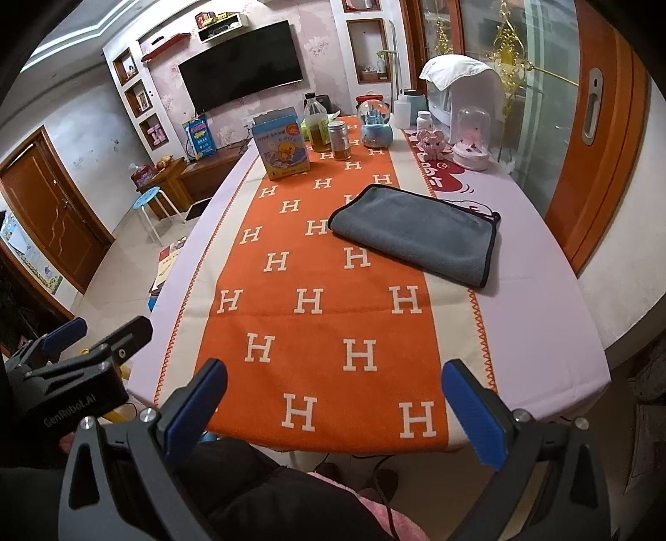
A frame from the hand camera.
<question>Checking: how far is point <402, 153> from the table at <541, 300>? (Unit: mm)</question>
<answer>546</answer>
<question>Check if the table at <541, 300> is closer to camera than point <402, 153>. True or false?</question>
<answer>true</answer>
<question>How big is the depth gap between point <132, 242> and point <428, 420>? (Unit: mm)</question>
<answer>1950</answer>
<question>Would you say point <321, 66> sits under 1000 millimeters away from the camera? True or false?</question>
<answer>false</answer>
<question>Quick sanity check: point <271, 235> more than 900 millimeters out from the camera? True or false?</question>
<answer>false</answer>
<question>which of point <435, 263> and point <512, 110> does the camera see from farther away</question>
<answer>point <512, 110></answer>
